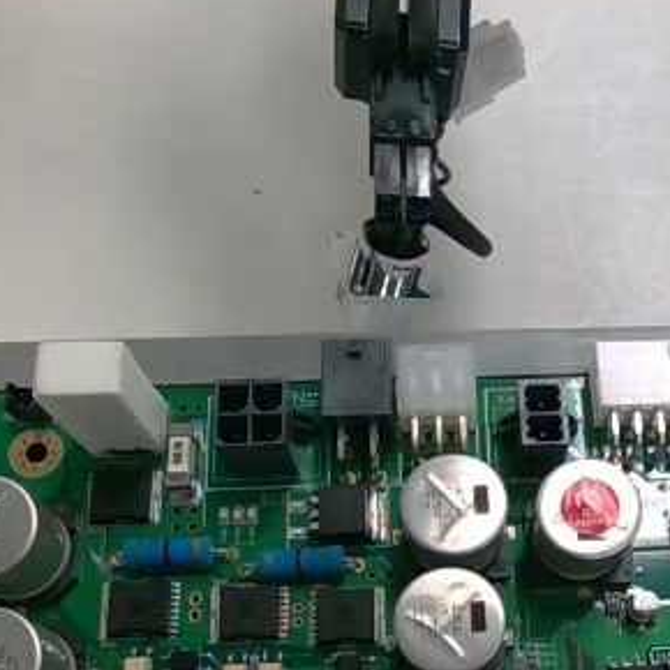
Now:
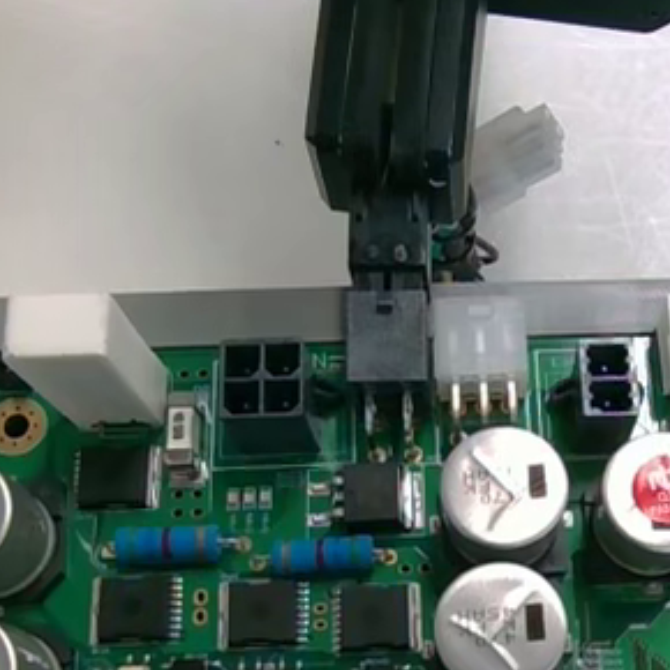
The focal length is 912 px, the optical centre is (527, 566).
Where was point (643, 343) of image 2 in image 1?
[577, 382]
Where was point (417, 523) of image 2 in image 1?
[381, 535]
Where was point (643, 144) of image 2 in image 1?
[600, 193]
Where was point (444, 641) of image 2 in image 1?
[402, 633]
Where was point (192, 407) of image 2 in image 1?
[189, 437]
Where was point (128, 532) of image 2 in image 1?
[133, 543]
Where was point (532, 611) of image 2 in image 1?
[476, 607]
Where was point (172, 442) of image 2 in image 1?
[171, 466]
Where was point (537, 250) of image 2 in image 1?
[501, 291]
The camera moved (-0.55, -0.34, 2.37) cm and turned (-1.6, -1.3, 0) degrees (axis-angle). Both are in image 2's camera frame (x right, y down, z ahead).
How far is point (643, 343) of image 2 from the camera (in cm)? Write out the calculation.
Same point in image 1: (577, 382)
Lens distortion: small
With the camera's turn undone = (577, 382) rotated by (1.6, 1.3, 0) degrees = (598, 355)
Parallax in x = 598 − 643 = -45 px
Pixels from centre = 598 − 527 = 71 px
Depth = (focal length × move right − pixels from centre × move ahead) / parallax = (912 × (-0.55) − 71 × 2.37) / (-45) = (-501.6 − 168.27) / (-45) = -669.87 / (-45) = 14.9 cm
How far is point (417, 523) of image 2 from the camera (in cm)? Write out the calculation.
Same point in image 1: (381, 535)
Lens distortion: small
With the camera's turn undone = (381, 535) rotated by (1.6, 1.3, 0) degrees = (402, 510)
Parallax in x = 402 − 417 = -15 px
Pixels from centre = 402 − 527 = -125 px
Depth = (focal length × move right − pixels from centre × move ahead) / parallax = (912 × (-0.55) − (-125) × 2.37) / (-15) = (-501.6 − (-296.25)) / (-15) = -205.35 / (-15) = 13.7 cm
